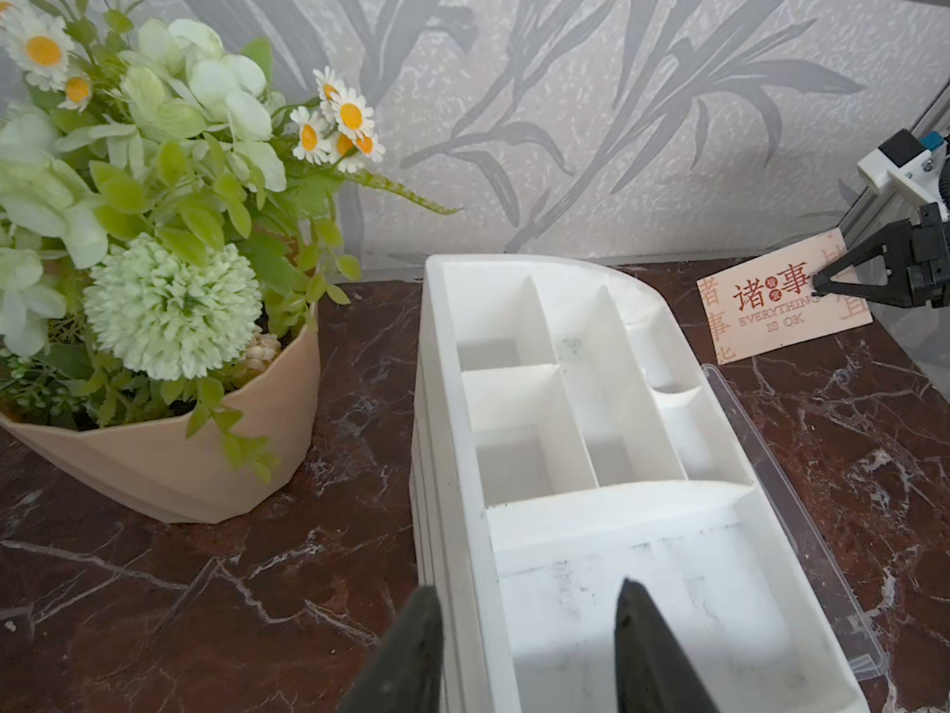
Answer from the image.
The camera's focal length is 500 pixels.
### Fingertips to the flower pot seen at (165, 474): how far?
around 31.1 cm

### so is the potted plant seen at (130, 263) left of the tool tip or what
yes

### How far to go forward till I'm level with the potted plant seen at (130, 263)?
around 12.9 cm

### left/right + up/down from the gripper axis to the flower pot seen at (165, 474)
left by 22.3 cm and down by 12.8 cm

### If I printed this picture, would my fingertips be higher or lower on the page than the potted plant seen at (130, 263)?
lower

